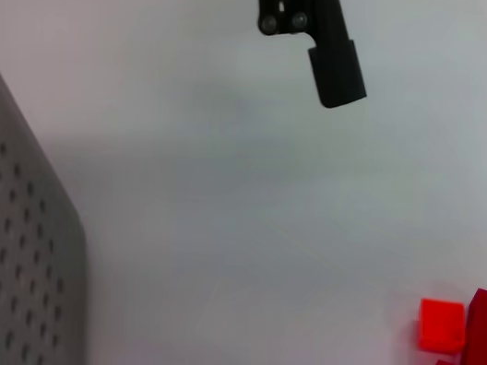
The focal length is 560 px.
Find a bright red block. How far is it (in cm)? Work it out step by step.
Position in the image: (441, 323)
Edges: (419, 326), (465, 326)
Size in the image = 465 - 419 = 46 px
True size ~ 1.7 cm
Distance from the camera = focal length * true size / size in the image = 560 * 1.7 / 46 = 20.7 cm
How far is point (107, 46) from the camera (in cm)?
32.8
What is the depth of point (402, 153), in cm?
26.9
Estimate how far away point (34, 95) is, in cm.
30.7
